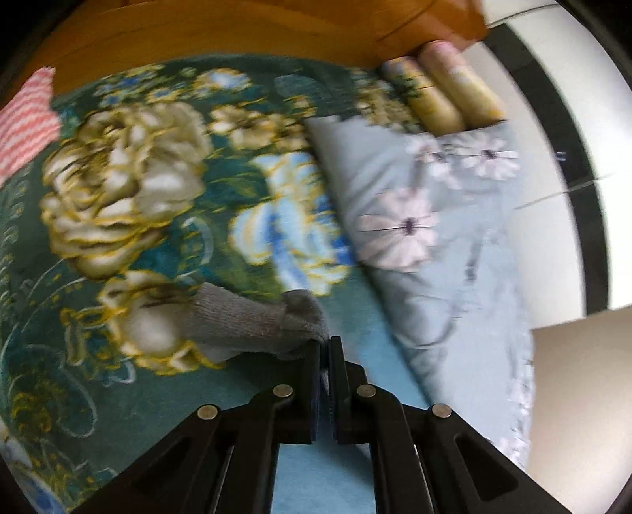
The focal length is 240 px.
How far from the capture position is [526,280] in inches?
48.75

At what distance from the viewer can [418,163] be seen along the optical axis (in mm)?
428

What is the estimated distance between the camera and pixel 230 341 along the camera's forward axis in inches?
5.06

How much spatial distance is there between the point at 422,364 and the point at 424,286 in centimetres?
13.6

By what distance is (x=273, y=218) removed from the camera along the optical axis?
0.291 m

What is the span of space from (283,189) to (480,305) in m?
0.582

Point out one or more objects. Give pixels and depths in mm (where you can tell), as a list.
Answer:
- pink striped cloth [23, 118]
- wooden headboard [236, 28]
- grey garment [252, 320]: 130 mm
- pale blue daisy quilt [427, 221]: 380 mm
- bedspread [118, 189]

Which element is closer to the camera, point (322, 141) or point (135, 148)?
point (135, 148)

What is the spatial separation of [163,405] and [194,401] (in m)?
0.032

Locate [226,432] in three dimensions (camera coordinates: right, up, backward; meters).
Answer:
(-0.029, -0.047, -0.059)

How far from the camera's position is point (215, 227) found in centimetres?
24.3

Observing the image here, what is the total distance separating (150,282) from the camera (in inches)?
7.48

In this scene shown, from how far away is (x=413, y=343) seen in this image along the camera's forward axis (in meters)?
0.358

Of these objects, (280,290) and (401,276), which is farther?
(401,276)

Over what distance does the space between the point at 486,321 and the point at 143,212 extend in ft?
2.609

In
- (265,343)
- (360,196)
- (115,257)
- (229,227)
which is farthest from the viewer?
(360,196)

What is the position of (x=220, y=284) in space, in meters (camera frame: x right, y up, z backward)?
(-0.104, -0.007, -0.236)

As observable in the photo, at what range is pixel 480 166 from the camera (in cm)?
54.4
